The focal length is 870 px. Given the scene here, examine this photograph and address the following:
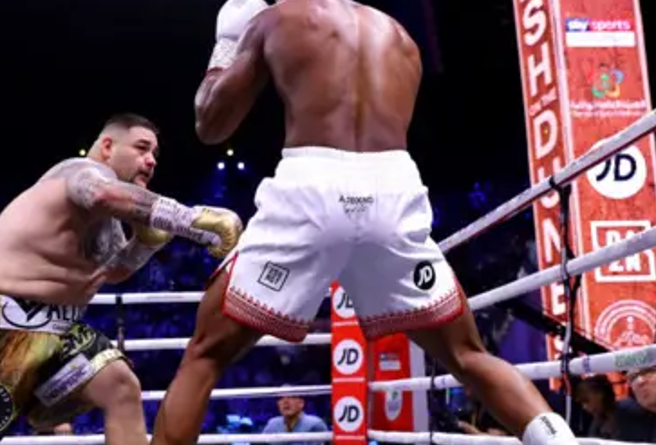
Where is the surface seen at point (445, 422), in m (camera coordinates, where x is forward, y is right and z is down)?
(4.10, 0.54, 0.93)

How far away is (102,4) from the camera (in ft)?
32.1

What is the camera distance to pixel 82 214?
6.86 feet

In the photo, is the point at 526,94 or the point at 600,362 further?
the point at 526,94

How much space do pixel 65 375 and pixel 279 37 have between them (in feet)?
3.21

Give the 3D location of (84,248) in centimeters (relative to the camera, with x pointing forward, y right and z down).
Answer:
(213, -61, 7)

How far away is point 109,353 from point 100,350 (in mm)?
24

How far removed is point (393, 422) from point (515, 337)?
20.8 ft

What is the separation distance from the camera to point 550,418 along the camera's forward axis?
1.71 m

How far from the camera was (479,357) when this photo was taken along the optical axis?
1.78m

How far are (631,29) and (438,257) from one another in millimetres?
4226

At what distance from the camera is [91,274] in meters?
2.15

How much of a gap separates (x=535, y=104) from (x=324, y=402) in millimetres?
7035

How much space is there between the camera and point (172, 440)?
1.60 metres

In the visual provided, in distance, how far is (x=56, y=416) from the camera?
6.90 feet

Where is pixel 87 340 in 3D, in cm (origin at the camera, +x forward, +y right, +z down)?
(210, -60, 29)

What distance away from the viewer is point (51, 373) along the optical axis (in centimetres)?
207

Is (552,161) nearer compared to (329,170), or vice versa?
(329,170)

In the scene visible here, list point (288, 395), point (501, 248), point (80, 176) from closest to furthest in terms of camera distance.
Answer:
point (80, 176) → point (288, 395) → point (501, 248)

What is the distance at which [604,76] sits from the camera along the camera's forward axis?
5375 mm

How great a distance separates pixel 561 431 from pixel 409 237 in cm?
47

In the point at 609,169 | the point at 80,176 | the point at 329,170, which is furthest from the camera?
the point at 609,169

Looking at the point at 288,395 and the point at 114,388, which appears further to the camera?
the point at 288,395
